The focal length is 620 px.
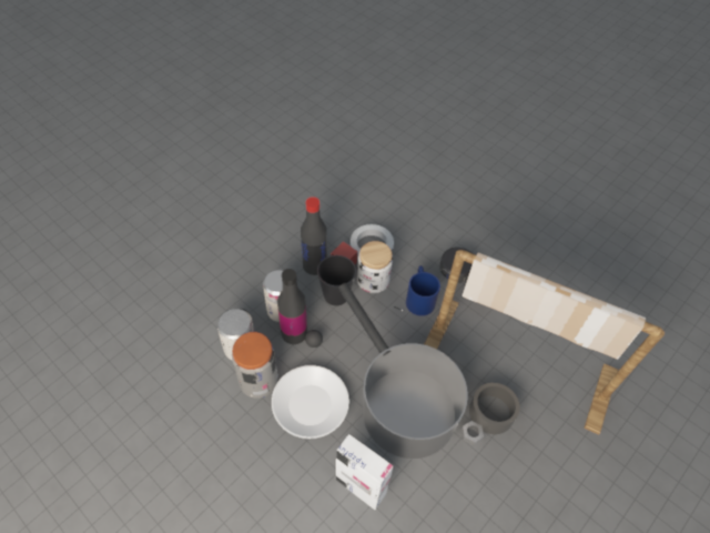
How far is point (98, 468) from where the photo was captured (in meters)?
1.203

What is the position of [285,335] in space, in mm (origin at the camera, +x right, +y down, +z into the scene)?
(-154, 153, 1358)

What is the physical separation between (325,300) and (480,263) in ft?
1.383

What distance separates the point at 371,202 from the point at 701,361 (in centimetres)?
83.8

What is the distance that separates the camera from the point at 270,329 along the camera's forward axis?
4.596 ft

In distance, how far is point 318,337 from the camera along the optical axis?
135.3 cm

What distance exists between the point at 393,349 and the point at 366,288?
0.759 ft

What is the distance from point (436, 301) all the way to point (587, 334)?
354 mm

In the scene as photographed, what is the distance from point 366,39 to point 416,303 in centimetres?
106.3

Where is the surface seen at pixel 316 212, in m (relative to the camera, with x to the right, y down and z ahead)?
(-0.083, -0.116, 1.332)

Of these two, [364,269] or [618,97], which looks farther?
[618,97]

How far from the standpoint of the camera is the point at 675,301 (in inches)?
58.41

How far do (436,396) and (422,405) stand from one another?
38 millimetres

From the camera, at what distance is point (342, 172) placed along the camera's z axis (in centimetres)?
169.4

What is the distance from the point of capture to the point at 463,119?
1.833 meters

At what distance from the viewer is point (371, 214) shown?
160.9 cm

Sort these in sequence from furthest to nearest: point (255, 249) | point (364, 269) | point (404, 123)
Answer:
point (404, 123) → point (255, 249) → point (364, 269)

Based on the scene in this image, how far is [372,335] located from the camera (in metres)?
1.265

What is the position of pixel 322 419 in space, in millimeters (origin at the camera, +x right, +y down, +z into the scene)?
(-68, 316, 1277)

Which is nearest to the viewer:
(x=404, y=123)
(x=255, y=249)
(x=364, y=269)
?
(x=364, y=269)

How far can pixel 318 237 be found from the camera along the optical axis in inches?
54.31

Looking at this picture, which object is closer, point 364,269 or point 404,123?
point 364,269
